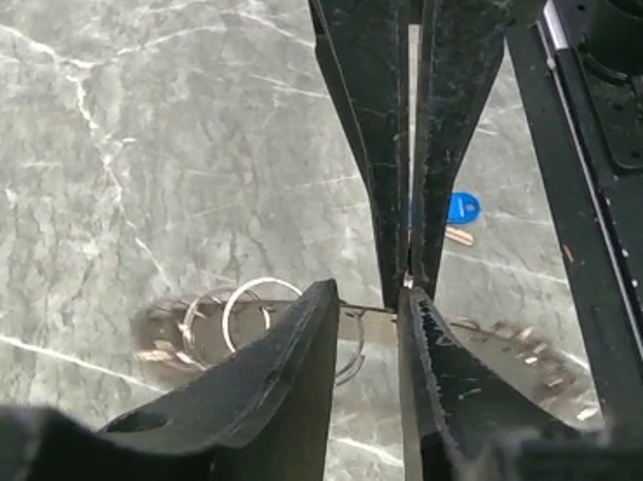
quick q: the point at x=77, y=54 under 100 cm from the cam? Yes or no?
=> yes
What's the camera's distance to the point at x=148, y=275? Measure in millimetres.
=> ~433 mm
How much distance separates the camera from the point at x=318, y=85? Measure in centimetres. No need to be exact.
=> ~50 cm
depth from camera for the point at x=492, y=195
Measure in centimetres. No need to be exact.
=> ~43 cm
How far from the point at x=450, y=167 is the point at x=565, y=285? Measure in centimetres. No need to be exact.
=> ~28 cm
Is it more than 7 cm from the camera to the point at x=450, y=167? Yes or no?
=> yes
